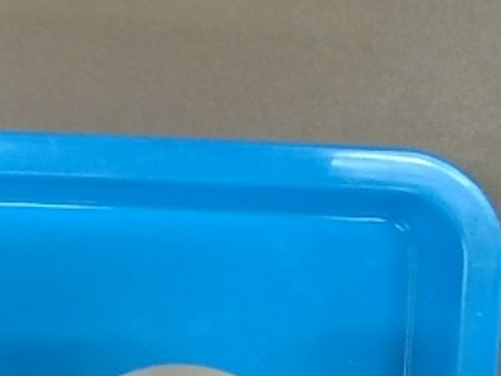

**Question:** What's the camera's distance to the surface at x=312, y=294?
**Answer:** 26.3 cm

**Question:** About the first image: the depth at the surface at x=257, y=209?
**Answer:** 26.0 cm

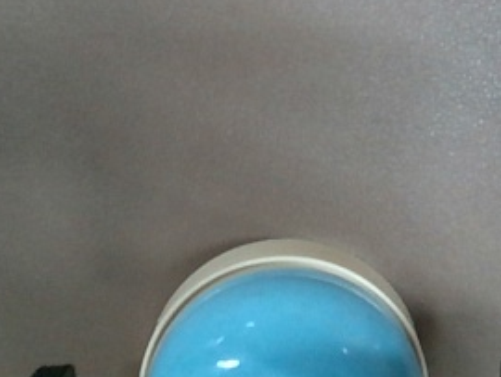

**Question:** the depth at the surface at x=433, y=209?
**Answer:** 16.5 cm

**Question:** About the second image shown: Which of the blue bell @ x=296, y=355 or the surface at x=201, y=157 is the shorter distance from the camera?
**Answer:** the blue bell @ x=296, y=355

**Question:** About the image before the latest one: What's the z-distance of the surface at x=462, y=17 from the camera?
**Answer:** 26.7 cm

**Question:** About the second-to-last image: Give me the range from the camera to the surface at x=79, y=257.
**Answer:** 26.1 cm

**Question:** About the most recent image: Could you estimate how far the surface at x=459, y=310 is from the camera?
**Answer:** 16.9 cm

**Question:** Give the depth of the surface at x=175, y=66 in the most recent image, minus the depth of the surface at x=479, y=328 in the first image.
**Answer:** -7.4 cm

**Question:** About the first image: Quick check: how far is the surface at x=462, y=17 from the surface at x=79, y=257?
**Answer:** 16.4 cm

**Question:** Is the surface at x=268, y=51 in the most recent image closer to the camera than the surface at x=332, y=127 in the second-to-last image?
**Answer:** yes

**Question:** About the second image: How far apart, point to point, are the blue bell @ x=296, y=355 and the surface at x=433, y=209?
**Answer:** 5.0 cm

